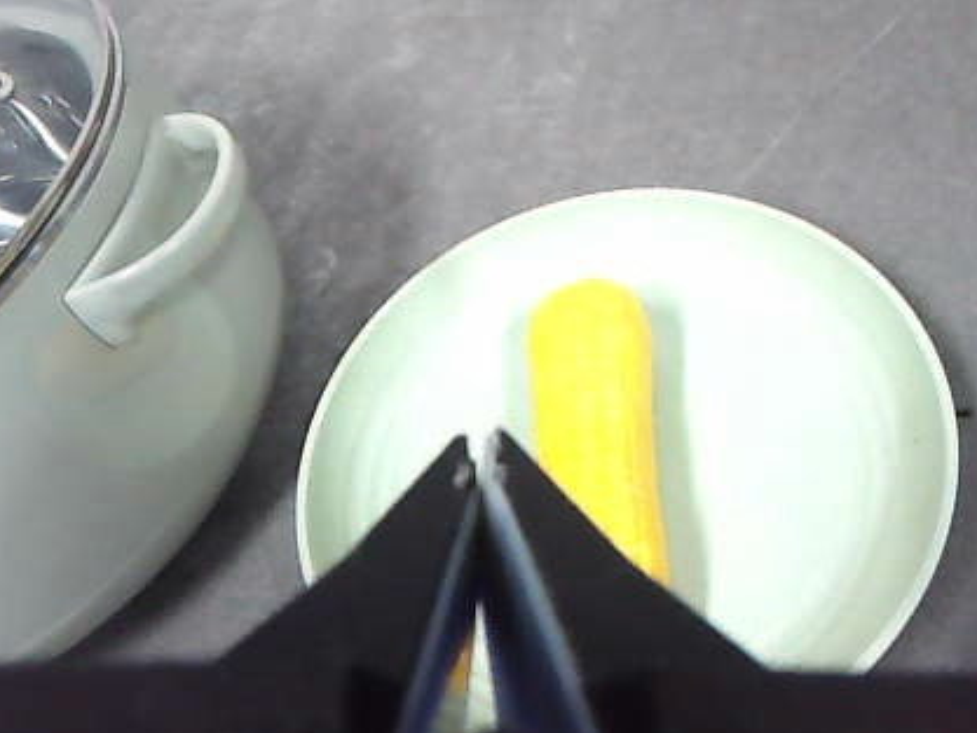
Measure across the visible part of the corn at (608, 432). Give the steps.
True size ≈ 3.4 cm
Opposite edges: (538, 439), (652, 429)
Size in pixels = √((652 - 538)² + (439 - 429)²) = 114 px
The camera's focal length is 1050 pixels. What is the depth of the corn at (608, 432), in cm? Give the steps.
Depth = focal length × true size / size in pixels = 1050 × 3.4 / 114 = 31.3 cm
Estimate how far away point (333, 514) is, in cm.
34.2
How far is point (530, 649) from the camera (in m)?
0.093
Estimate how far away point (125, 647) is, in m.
0.353
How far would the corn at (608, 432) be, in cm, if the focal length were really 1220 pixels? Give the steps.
Depth = focal length × true size / size in pixels = 1220 × 3.4 / 114 = 36.4 cm
